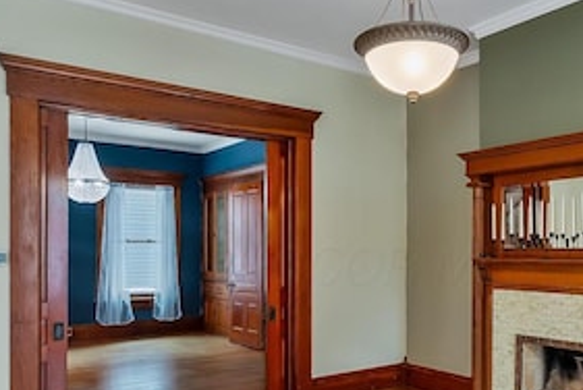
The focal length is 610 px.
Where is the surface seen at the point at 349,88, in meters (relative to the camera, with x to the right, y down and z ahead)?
(0.56, -0.95, 5.63)

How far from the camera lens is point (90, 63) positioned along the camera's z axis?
177 inches

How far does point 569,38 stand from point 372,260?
8.49 feet

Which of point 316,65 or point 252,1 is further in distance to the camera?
point 316,65

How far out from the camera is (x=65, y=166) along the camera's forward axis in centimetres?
443

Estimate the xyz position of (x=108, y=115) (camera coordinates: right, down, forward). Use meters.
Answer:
(-1.19, -0.51, 4.52)

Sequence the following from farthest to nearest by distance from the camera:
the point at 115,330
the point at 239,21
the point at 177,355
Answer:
1. the point at 115,330
2. the point at 177,355
3. the point at 239,21

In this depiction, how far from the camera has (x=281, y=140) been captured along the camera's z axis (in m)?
5.31

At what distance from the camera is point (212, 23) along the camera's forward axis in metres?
4.90

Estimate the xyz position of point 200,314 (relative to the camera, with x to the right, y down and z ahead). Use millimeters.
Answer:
(-1453, 2020, 10398)

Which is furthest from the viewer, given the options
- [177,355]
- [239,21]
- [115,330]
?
[115,330]

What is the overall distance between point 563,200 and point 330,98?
2.42 m

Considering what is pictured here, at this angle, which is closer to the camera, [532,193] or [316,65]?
[532,193]

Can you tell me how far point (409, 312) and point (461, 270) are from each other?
794 millimetres

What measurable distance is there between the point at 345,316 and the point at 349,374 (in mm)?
529

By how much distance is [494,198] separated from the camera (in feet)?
13.8

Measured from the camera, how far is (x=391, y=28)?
249 cm

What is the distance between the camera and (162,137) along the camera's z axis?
9686 millimetres

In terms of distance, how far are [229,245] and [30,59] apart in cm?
563

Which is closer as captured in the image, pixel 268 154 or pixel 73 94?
pixel 73 94

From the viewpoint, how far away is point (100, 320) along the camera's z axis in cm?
966

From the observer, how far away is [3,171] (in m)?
4.15

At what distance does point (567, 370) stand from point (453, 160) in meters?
2.22
